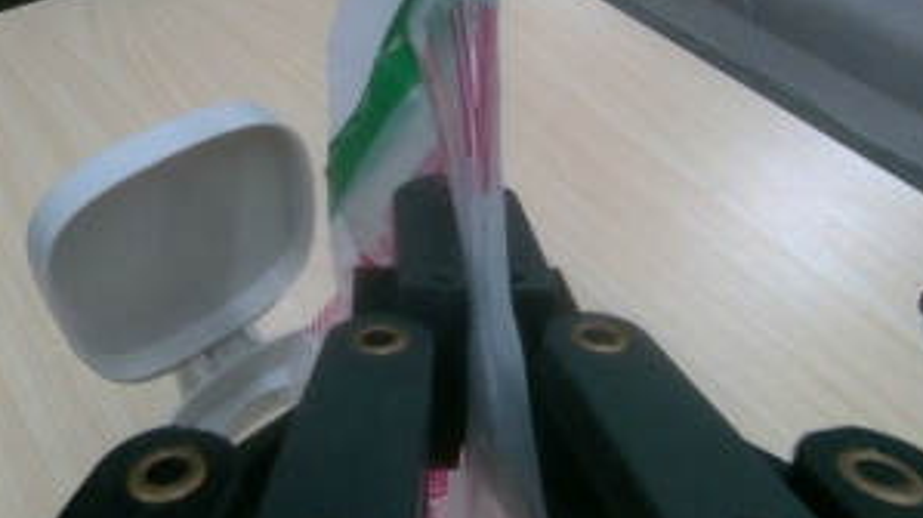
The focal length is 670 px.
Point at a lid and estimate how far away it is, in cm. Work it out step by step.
Location: (171, 232)
Opposite edges: (53, 306), (306, 166)
Apparent size = sqrt((306 - 53)^2 + (306 - 166)^2) = 289 px
Real size: about 7.2 cm
Distance = focal length * real size / apparent size = 670 * 7.2 / 289 = 16.7 cm
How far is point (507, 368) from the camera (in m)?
0.077
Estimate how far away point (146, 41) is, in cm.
45.7
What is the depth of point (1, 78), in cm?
42.2
